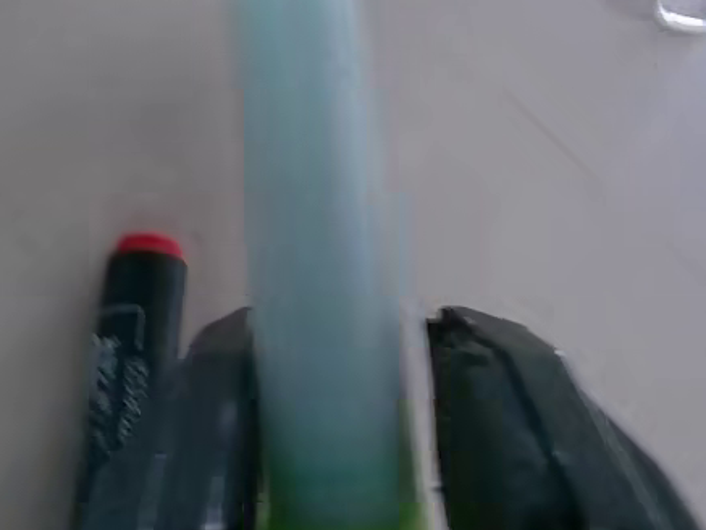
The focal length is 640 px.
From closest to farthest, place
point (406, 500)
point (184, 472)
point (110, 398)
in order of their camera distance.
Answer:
1. point (184, 472)
2. point (406, 500)
3. point (110, 398)

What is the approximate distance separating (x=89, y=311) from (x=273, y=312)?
7.8cm

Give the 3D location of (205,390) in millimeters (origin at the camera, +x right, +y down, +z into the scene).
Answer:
(-17, 14, 71)

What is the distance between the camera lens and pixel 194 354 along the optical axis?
81 mm

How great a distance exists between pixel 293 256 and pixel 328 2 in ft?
0.125

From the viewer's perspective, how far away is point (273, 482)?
77 mm

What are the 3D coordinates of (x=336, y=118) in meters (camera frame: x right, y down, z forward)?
(-0.002, -0.020, 0.086)

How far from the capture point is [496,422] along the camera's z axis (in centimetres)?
6.9

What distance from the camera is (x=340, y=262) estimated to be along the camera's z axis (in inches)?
3.16

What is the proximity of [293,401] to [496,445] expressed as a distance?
24 mm

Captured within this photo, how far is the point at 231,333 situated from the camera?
0.085 meters

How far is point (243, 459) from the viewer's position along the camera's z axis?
6.4 centimetres

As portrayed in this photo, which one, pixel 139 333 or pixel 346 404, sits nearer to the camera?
pixel 346 404

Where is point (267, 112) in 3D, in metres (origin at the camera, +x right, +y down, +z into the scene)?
(-0.012, -0.021, 0.087)

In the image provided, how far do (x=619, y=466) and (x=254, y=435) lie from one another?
38 millimetres

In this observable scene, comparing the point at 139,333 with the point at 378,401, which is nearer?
the point at 378,401

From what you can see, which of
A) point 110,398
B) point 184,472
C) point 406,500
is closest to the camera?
point 184,472

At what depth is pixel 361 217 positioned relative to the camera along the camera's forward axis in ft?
0.275

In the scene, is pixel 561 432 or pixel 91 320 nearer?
pixel 561 432

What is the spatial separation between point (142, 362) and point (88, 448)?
1.9 cm

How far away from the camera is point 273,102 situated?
0.286 feet

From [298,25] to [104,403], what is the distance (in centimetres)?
7.9

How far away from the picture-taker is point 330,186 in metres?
0.083
